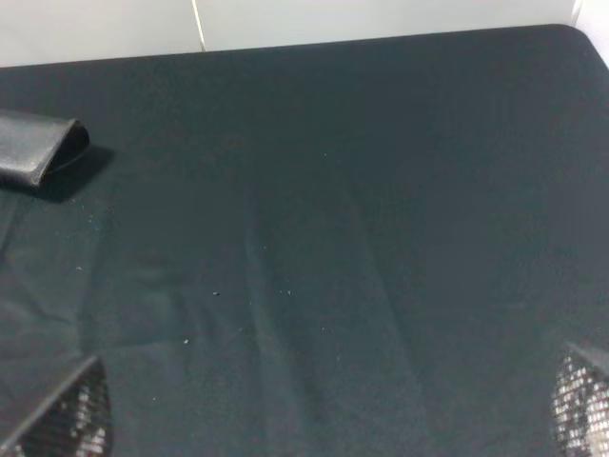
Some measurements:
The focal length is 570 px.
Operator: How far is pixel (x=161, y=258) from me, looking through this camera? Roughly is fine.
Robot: about 47cm
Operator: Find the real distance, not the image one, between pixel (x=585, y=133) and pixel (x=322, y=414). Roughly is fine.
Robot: about 37cm
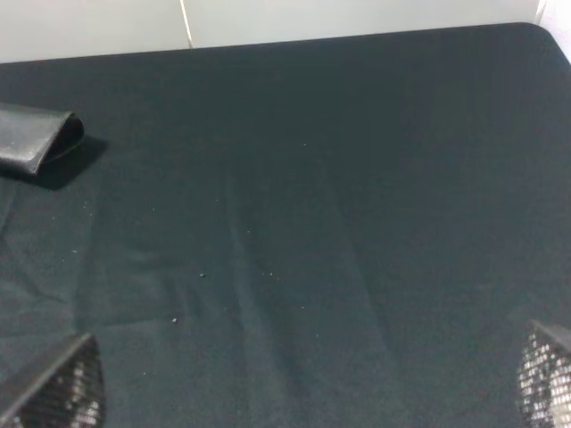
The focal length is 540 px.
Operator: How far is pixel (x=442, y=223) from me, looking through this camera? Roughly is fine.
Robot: about 47cm
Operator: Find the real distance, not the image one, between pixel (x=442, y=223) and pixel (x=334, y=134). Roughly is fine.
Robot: about 15cm
